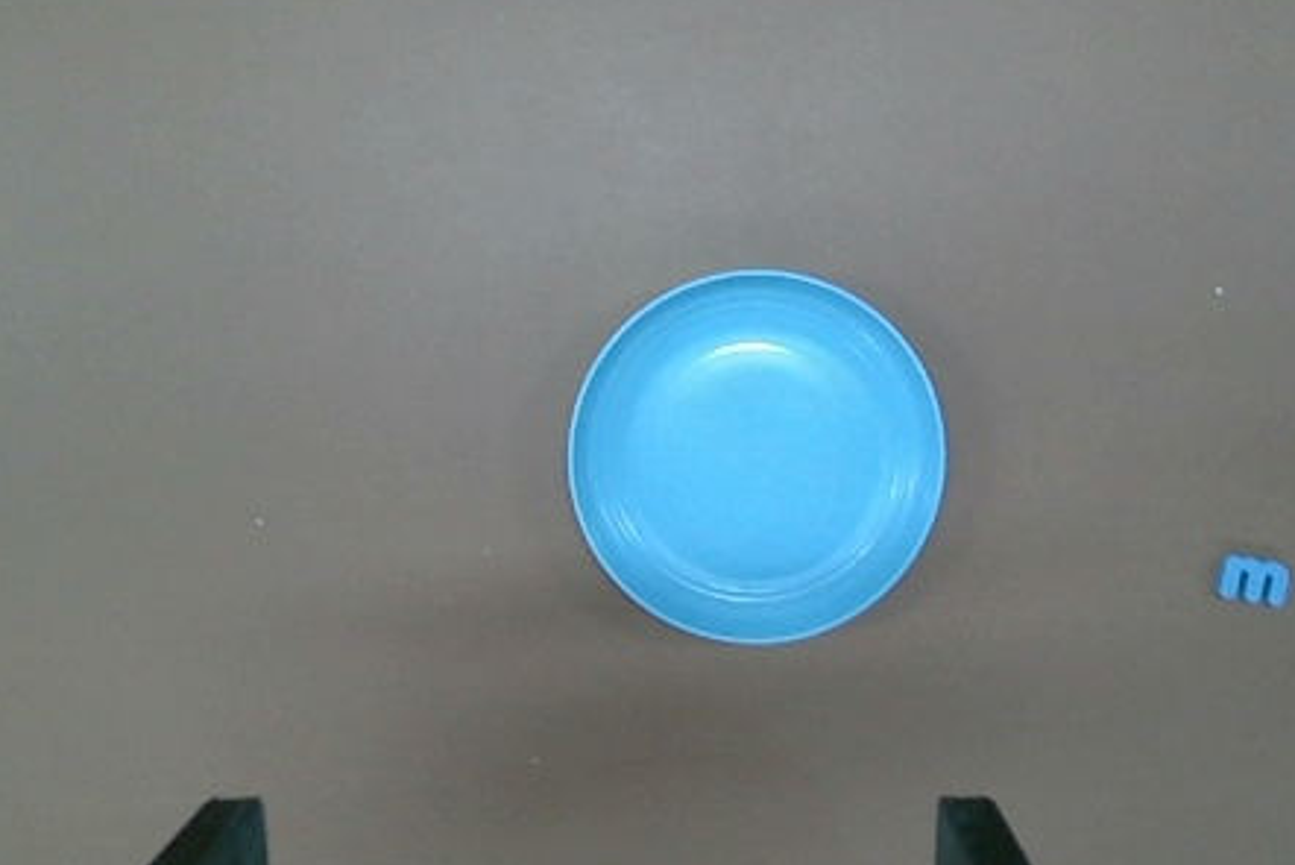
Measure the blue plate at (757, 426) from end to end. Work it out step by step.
True size ≈ 19.7 cm
Endpoints: (569, 457), (944, 457)
Apparent size = 944 − 569 = 375 px
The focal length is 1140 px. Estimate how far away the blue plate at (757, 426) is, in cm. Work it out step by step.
Distance from the camera = focal length × true size / apparent size = 1140 × 19.7 / 375 = 59.9 cm
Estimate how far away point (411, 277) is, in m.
0.621
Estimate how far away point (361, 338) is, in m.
0.623
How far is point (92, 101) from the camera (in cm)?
61.7
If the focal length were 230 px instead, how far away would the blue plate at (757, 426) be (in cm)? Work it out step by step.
Distance from the camera = focal length × true size / apparent size = 230 × 19.7 / 375 = 12.1 cm
